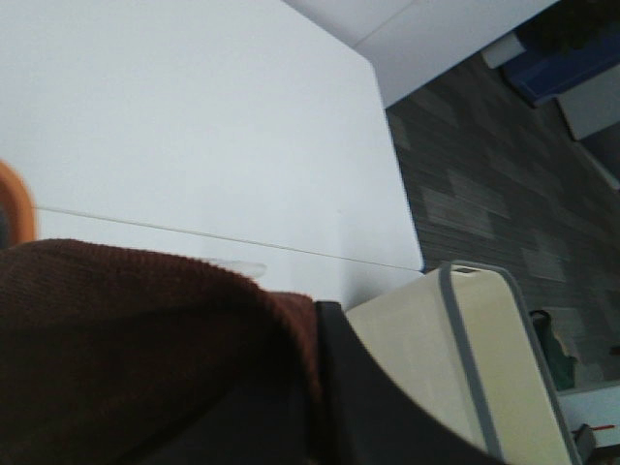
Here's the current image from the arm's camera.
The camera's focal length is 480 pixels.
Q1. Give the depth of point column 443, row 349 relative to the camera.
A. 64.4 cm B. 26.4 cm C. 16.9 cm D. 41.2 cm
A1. A

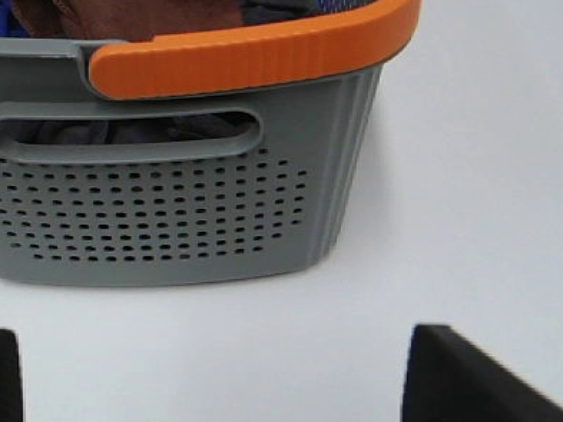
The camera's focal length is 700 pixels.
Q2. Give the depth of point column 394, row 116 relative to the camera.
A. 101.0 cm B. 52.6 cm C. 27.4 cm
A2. B

